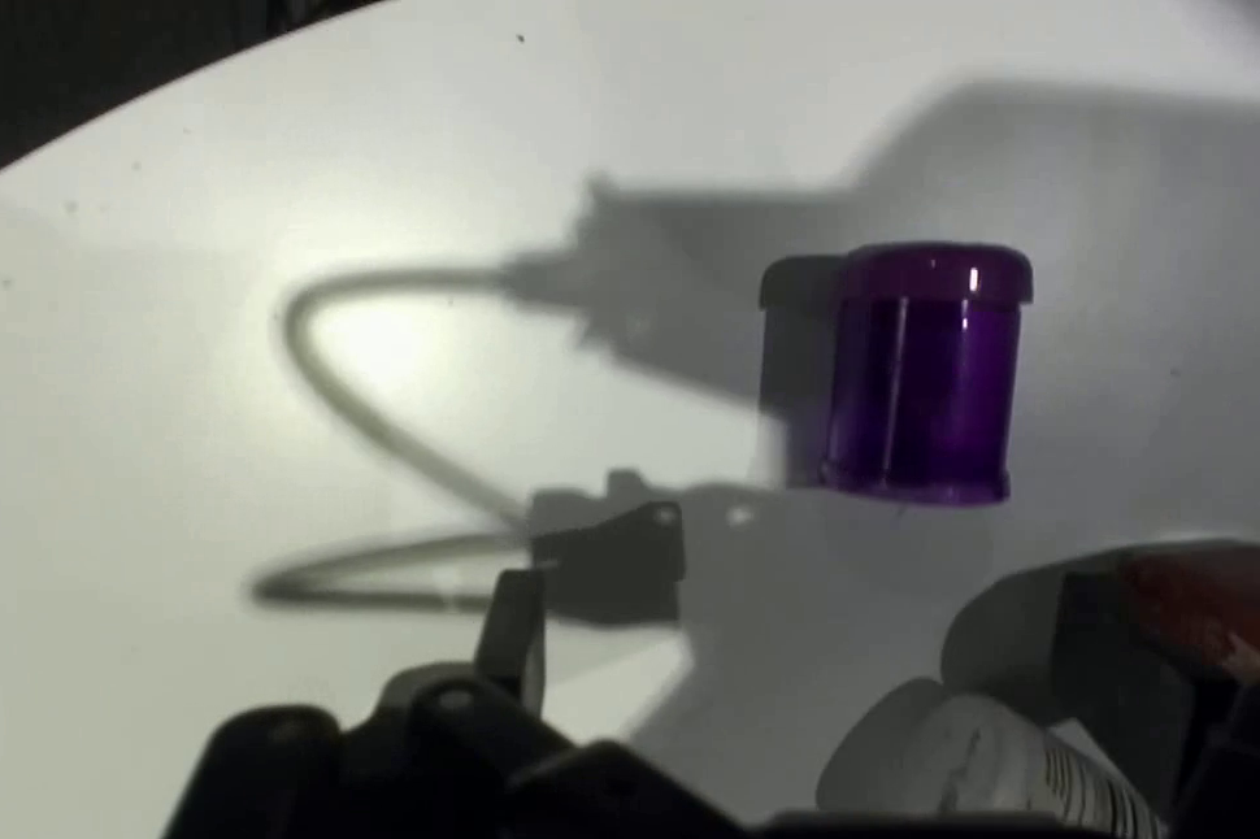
1. Range to the purple container, in mm? Just the number.
219
2. Need the purple container's length. Report lengths in mm. Just the number.
60
3. Check whether the width of the purple container is under 20 mm.
No
